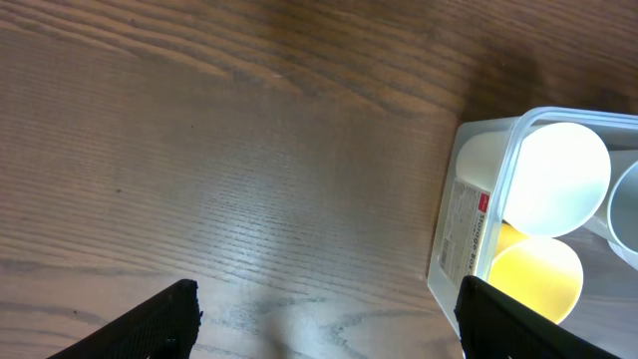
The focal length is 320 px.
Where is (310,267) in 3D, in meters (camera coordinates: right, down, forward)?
(-0.010, 0.082, 0.302)

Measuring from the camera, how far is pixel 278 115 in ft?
0.895

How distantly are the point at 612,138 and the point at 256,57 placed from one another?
10.90 inches

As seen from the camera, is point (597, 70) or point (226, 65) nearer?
point (226, 65)

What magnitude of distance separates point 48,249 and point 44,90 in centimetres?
13.5

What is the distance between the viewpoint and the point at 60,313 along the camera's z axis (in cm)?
29.0

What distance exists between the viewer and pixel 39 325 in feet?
0.954

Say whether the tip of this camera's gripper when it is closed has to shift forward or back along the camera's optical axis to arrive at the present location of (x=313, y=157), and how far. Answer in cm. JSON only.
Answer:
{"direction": "forward", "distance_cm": 18.7}

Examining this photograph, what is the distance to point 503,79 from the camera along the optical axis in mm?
283

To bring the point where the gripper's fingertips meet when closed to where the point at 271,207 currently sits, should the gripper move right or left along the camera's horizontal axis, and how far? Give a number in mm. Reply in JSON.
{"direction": "left", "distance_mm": 43}

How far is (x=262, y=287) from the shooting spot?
30.2 centimetres

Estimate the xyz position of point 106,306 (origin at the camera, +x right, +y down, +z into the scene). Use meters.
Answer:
(-0.197, 0.116, 0.293)

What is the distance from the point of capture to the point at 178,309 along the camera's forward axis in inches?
3.28

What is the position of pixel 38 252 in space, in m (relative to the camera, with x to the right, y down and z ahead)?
(-0.246, 0.063, 0.278)

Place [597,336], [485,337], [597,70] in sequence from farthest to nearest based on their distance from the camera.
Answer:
[597,336]
[597,70]
[485,337]

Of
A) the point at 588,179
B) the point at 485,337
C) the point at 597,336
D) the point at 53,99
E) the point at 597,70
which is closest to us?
the point at 485,337

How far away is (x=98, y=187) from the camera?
0.272 metres

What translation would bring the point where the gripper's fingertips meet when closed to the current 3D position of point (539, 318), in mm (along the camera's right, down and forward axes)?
(47, -5, -28)

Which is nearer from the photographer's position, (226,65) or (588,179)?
(588,179)

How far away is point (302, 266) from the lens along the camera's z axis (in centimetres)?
30.1

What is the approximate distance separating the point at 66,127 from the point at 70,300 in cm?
15.6

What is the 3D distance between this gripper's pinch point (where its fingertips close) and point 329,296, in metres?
0.228

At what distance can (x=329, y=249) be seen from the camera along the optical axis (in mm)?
301

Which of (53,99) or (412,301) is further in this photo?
(412,301)

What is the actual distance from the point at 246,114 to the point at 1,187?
0.211 metres

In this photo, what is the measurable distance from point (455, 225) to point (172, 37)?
10.74 inches

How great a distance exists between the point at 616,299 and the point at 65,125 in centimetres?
55.2
